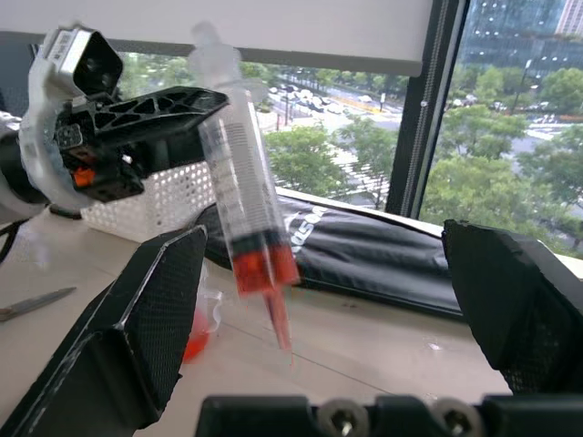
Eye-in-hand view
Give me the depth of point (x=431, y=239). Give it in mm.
I'd estimate 502 millimeters.

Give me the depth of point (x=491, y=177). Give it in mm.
I'd estimate 1031 millimeters.

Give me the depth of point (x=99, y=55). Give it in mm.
I'd estimate 211 millimeters.

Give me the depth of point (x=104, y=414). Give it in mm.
I'd estimate 60 millimeters.

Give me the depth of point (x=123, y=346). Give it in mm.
I'd estimate 61 millimeters.

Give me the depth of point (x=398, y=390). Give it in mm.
I'd estimate 325 millimeters.

